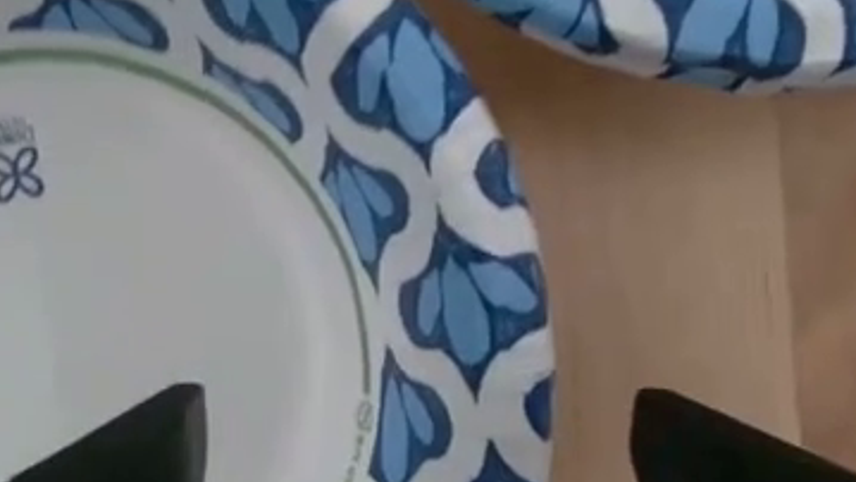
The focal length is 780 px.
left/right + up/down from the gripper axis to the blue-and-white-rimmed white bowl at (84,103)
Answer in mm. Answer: Go 66 millimetres left and 39 millimetres up.
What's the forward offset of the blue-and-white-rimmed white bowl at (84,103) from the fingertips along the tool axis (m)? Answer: 0.067 metres.
